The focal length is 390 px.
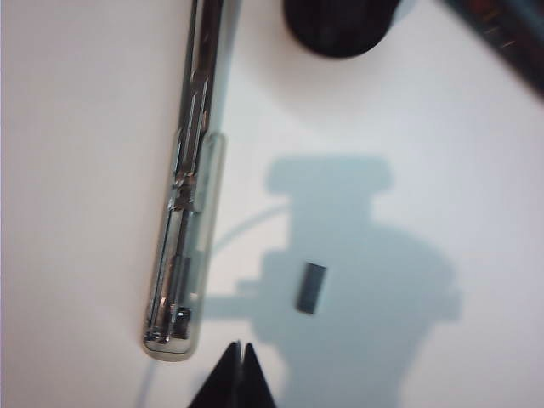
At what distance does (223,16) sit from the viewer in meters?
0.259

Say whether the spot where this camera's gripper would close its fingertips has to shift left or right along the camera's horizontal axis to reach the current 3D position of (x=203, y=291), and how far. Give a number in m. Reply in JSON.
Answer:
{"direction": "left", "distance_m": 0.042}

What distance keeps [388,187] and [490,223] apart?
7.6cm

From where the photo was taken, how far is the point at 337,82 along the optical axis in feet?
0.926

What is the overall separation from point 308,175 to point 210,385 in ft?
0.686

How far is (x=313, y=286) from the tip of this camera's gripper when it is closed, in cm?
17.7

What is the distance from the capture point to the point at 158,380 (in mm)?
270

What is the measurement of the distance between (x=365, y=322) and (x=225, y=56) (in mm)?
216

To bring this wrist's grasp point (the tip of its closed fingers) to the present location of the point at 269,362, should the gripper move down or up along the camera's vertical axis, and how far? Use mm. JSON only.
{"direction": "down", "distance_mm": 74}

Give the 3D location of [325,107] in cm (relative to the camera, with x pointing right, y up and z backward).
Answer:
(3.6, 6.9, -28.1)

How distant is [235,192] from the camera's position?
0.279 meters

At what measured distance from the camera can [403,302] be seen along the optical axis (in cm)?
27.2

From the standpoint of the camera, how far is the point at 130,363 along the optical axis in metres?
0.271

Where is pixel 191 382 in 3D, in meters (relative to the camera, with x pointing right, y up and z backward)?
(-0.059, -0.124, -0.270)

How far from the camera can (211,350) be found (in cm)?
27.1

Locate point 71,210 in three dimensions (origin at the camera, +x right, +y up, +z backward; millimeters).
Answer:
(-147, -5, -279)

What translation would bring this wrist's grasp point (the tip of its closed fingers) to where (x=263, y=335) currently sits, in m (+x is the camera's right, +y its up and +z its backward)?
(-0.001, -0.056, -0.176)

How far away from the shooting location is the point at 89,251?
27.7cm

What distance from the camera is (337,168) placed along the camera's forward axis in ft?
0.913

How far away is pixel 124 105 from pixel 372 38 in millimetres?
185

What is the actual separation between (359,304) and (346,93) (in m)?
0.151

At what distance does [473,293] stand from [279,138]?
0.175 m
